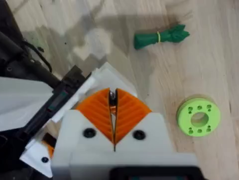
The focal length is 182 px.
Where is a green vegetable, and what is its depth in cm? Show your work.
Position in the image: (161, 36)
Opposite edges: (133, 42), (186, 31)
Size in pixels = sqrt((186 - 133)**2 + (42 - 31)**2) = 54 px
Real size ~ 9.8 cm
Depth = focal length * real size / size in pixels = 182 * 9.8 / 54 = 33.0 cm
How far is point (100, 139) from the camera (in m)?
0.122
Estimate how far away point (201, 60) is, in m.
0.374
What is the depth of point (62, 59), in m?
0.383
